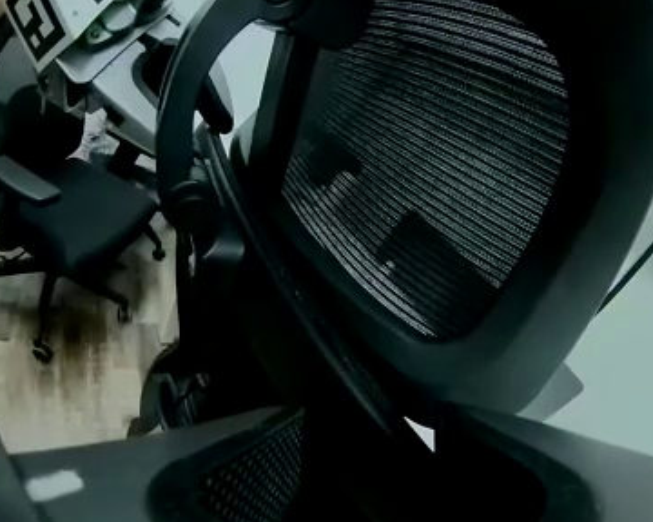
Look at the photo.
> i need the depth for pixel (116,269)
Answer in inches. Round it.
~45 inches
> So how far away from us is pixel (126,372) in this picture, in inches? Round it.
~35 inches
> Find the distance between pixel (149,314) and the camera. Answer in inches. Round it.
~44 inches
> which is nearer, pixel (156,299) or pixel (577,399)
pixel (577,399)
> Is pixel (146,220) out past 90 inches from the camera? Write 1 for yes and 0 for no.
0
